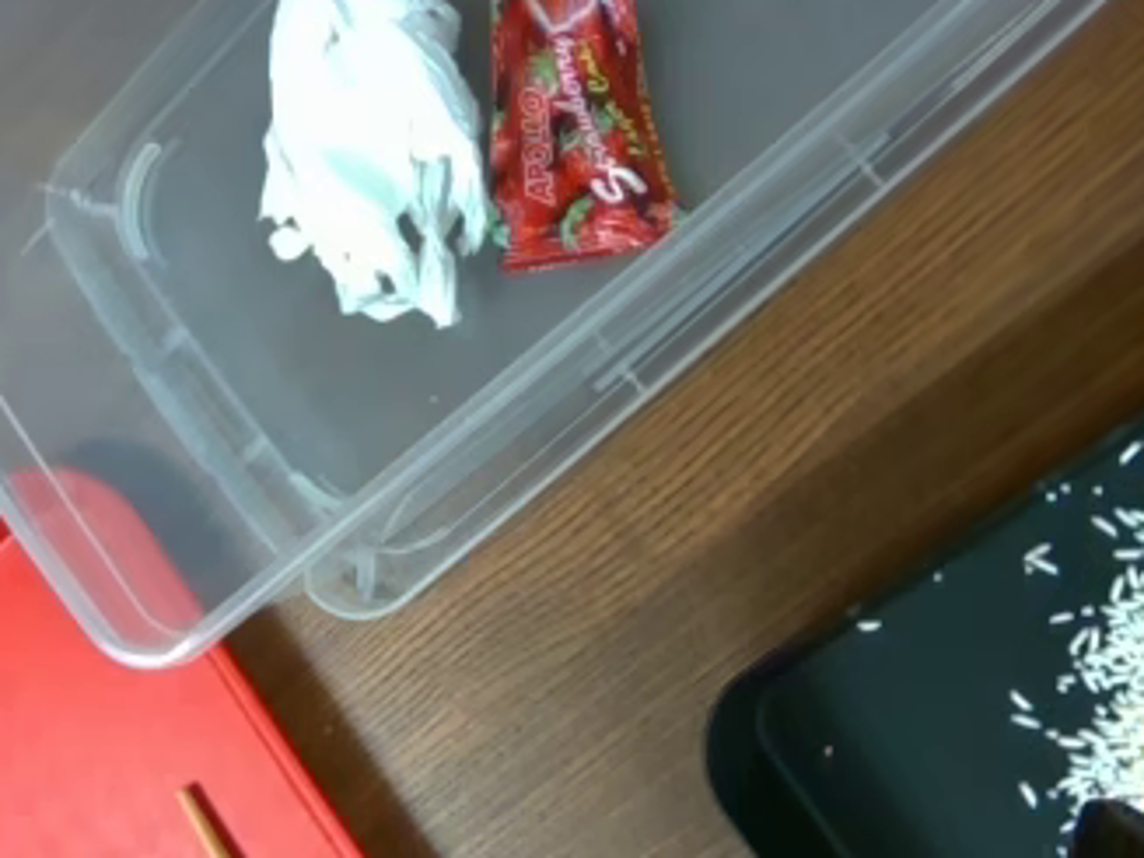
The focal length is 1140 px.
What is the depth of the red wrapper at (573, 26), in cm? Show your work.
Actual size ≈ 4.0 cm
Endpoints: (493, 40), (635, 17)
Apparent size = sqrt((635 - 493)^2 + (40 - 17)^2) = 144 px
Depth = focal length * actual size / apparent size = 1140 * 4.0 / 144 = 31.7 cm
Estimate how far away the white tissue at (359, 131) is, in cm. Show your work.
Actual size ≈ 6.1 cm
Endpoints: (272, 127), (478, 138)
Apparent size = sqrt((478 - 272)^2 + (138 - 127)^2) = 206 px
Depth = focal length * actual size / apparent size = 1140 * 6.1 / 206 = 33.8 cm
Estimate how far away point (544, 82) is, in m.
0.313
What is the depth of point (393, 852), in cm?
34.9
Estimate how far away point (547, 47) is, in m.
0.314
